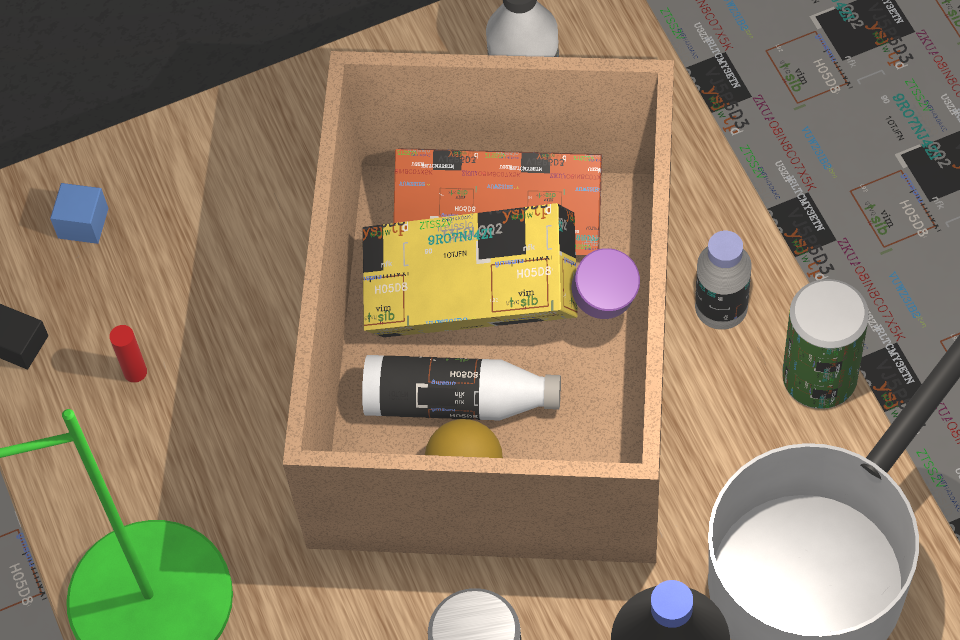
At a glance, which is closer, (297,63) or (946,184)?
(297,63)

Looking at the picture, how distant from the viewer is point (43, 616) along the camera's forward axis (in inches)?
112.15

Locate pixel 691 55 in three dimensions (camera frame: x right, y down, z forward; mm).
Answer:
(270, -338, 3171)

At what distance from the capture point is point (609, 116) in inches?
87.07

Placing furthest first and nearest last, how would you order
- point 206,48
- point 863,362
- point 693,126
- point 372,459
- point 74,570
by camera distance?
1. point 863,362
2. point 206,48
3. point 693,126
4. point 74,570
5. point 372,459

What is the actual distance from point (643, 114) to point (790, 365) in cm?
26.3

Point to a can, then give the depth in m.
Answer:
(824,343), 2.067 m

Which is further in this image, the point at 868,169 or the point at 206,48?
the point at 868,169

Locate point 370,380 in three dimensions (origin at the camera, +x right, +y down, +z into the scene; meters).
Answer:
(-0.095, 0.052, 2.147)

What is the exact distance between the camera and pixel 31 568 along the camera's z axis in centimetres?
287.8

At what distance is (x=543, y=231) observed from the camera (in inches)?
83.78

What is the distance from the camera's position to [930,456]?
9.470 ft

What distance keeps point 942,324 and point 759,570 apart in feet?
3.112

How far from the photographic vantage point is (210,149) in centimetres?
233.4

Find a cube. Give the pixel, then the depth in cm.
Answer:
(79, 213), 226.2 cm

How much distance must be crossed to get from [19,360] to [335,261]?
0.306 metres

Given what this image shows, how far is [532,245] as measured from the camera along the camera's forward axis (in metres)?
2.130

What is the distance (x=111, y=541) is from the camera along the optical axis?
2.131 meters

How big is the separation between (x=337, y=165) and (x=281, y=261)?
161mm
